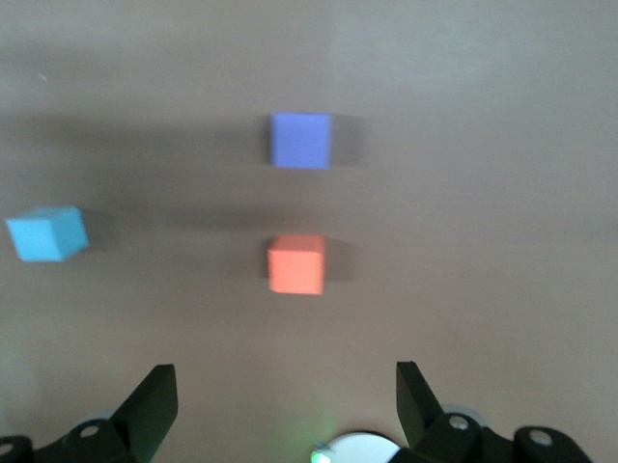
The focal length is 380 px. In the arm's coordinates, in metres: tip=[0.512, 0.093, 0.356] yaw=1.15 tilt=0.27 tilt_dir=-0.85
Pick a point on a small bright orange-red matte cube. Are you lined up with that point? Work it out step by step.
Small bright orange-red matte cube: at (294, 255)
Spot straight below the gripper: (331, 182)
Error right in the image ≈ -0.043 m
Error up in the image ≈ -0.083 m
Image right, in the arm's axes = (cos(yaw), sin(yaw)) = (cos(1.15), sin(1.15)) = (0.408, 0.913)
Image up, in the arm's axes = (-sin(yaw), cos(yaw)) = (-0.913, 0.408)
Move = error right × image right + error up × image up = -0.043 × (0.408, 0.913) + (-0.083) × (-0.913, 0.408) = (0.058, -0.073) m
Target = tip + move = (0.512, 0.093) + (0.058, -0.073) = (0.570, 0.020) m
Length of the move = √(0.058² + (-0.073)²) = 0.093 m
Lined up (within 0.02 m)? 0.093 ≥ 0.02, so no
